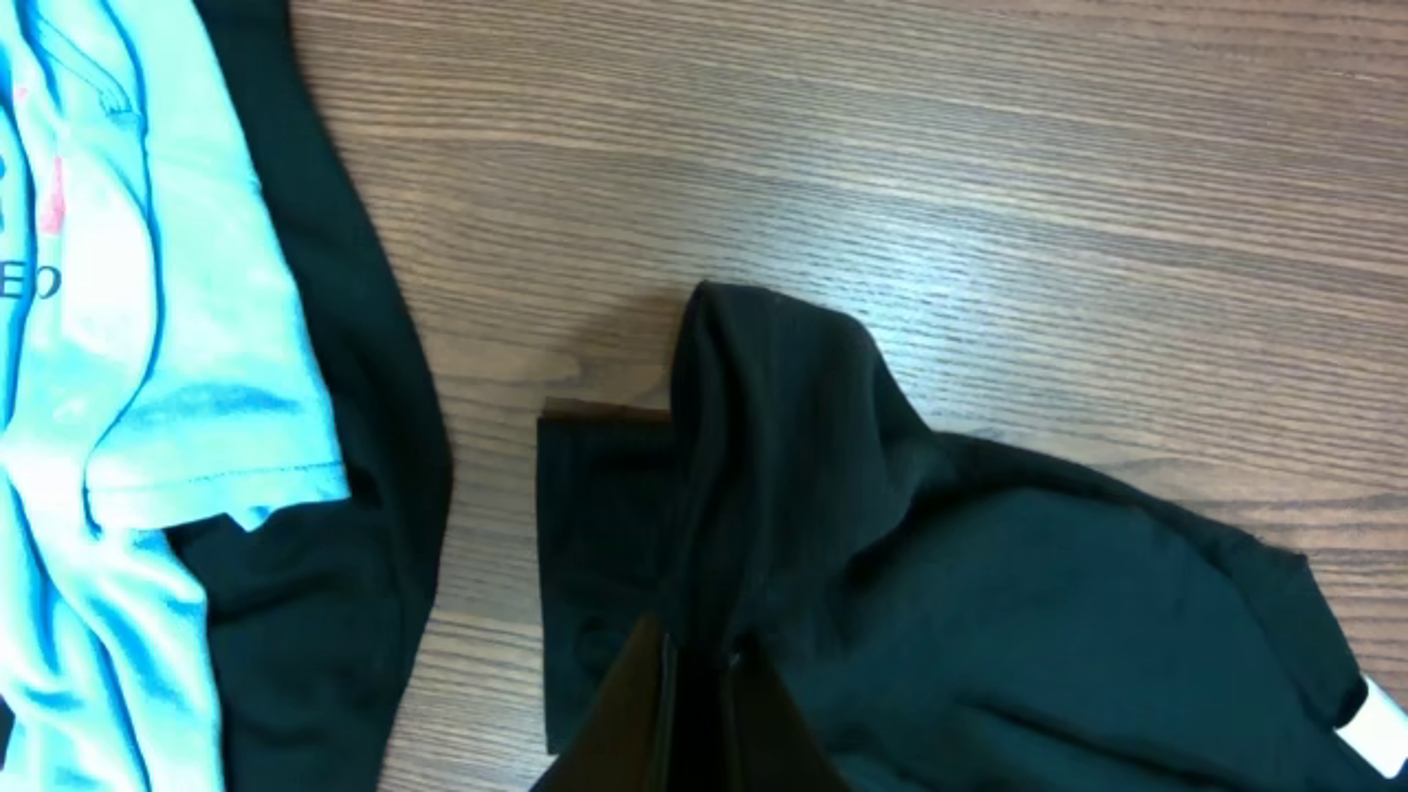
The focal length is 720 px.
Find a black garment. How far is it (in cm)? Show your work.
Location: (1035, 634)
Endpoints: (536, 505), (1325, 602)
Span in pixels = sqrt((1325 - 536)^2 + (602 - 505)^2) = 795 px
Actual span: about 34.8 cm
Depth = focal length * actual span / span in pixels = 720 * 34.8 / 795 = 31.5 cm
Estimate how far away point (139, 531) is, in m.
0.279
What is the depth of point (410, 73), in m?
0.301
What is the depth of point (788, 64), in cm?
30.0
